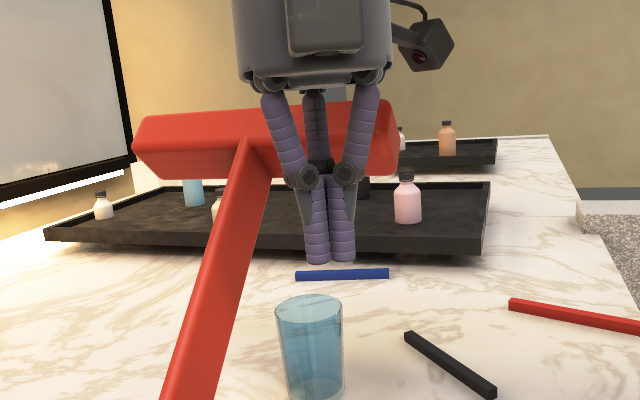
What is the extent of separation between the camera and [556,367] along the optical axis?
0.574 meters

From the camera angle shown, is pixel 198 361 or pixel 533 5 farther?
pixel 533 5

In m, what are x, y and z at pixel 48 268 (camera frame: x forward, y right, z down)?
(1.077, -0.566, 0.143)

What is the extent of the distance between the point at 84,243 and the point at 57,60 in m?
0.764

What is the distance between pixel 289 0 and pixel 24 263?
3.714ft

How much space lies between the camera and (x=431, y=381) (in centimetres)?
56.9

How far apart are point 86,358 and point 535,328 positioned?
0.589 metres

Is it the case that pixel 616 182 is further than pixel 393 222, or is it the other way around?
pixel 616 182

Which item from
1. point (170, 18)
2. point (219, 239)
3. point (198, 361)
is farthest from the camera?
point (170, 18)

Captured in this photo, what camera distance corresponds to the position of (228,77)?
2.777 metres

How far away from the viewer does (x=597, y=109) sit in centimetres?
455.8

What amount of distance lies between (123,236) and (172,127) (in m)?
0.746

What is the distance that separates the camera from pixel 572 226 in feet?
3.448

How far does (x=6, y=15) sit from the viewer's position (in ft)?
4.954

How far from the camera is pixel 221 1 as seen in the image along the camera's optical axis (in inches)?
106.77

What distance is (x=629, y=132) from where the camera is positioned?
451.8cm

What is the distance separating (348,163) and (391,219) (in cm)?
79.6

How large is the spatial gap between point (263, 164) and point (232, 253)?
81 mm

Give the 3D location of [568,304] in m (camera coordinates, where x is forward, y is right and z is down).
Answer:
(0.719, 0.346, 0.145)

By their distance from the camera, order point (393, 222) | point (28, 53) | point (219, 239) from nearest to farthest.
point (219, 239)
point (393, 222)
point (28, 53)

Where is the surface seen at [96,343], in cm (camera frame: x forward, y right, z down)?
(72.7, -31.4, 20.2)

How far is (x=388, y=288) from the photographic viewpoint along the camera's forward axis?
0.826m

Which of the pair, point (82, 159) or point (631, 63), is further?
point (631, 63)
